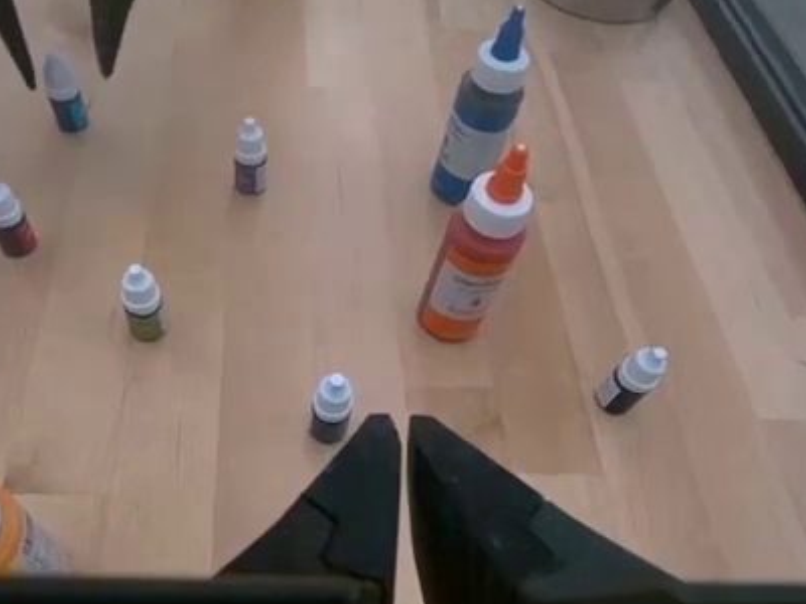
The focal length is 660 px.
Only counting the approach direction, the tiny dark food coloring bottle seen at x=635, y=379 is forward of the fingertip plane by 19.4 cm.
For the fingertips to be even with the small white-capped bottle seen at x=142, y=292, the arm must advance 20.2 cm.
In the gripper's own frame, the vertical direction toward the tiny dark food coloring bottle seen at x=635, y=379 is down.
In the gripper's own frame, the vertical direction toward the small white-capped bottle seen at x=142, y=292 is down.
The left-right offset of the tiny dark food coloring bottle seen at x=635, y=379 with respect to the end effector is 13.5 cm to the right.
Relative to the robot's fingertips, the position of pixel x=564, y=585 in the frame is lower.
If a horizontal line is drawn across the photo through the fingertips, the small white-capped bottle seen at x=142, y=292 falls above it.
